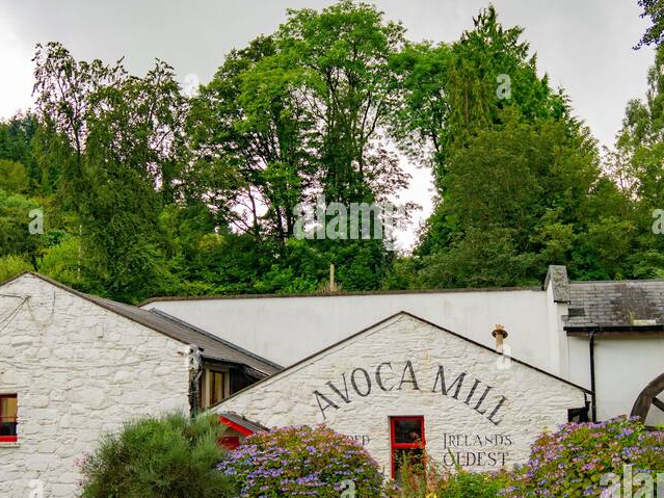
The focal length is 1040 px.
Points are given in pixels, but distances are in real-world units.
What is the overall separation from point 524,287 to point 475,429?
343 inches

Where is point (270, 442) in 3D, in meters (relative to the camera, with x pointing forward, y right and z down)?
(17.36, -1.03, 3.25)

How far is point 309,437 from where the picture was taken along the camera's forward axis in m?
17.4

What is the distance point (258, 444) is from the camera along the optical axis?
57.4 feet

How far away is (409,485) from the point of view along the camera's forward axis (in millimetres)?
16884

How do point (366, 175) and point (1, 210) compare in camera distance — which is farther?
point (1, 210)

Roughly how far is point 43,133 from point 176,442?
71.8ft

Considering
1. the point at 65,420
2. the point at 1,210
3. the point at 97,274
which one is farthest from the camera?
the point at 1,210

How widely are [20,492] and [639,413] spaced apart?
1341cm

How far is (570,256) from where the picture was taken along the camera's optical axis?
125 ft

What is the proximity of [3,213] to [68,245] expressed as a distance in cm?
966

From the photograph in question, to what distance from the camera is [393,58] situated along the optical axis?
4271 centimetres

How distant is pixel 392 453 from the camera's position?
1978 cm

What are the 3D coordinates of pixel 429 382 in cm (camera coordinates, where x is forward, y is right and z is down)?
(1972, 187, 254)

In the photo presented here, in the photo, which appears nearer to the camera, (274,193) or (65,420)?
(65,420)

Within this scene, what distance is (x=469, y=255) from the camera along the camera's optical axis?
124ft

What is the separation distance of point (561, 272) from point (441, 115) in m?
19.3

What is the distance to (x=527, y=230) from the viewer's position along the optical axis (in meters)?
38.7

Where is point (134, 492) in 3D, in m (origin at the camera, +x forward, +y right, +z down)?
(16.11, -3.07, 3.79)

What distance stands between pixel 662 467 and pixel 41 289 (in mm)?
13939

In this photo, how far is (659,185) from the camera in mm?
42661

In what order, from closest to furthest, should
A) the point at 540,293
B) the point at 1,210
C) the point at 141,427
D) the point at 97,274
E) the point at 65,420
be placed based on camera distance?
1. the point at 141,427
2. the point at 65,420
3. the point at 540,293
4. the point at 97,274
5. the point at 1,210
